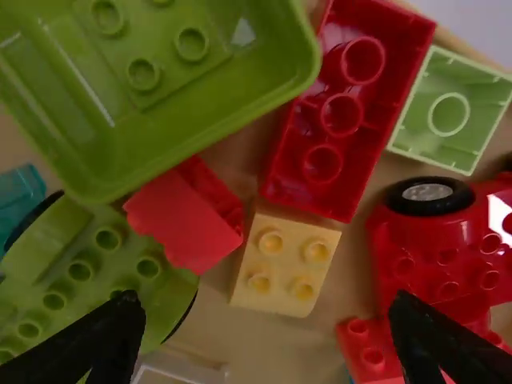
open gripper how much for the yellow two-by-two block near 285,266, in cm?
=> Maybe 3.3 centimetres.
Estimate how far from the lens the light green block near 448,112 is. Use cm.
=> Depth: 9.9 centimetres.
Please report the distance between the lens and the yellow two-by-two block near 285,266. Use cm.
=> The yellow two-by-two block near 285,266 sits about 11.8 centimetres away.
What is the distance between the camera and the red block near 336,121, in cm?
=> Looks like 9.8 centimetres.
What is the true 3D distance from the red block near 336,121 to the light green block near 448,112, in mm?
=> Best guess: 37 millimetres.
